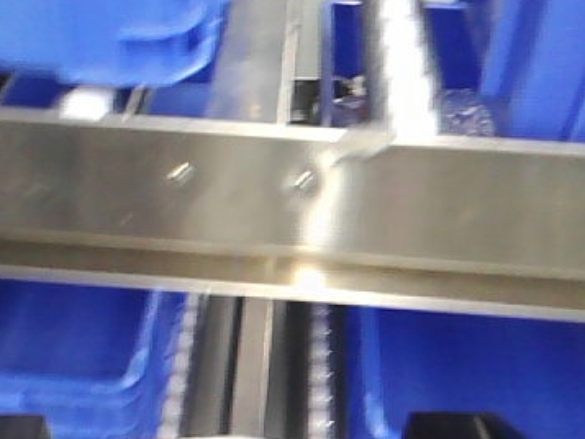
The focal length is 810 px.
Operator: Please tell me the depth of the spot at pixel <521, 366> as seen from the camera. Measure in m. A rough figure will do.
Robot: around 0.95 meters
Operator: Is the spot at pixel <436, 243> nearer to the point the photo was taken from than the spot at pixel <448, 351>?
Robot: yep
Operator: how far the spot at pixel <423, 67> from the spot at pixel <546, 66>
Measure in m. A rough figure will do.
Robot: around 0.10 meters
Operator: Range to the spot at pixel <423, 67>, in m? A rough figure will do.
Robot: around 0.48 meters
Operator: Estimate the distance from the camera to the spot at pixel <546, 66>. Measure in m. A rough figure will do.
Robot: around 0.39 meters
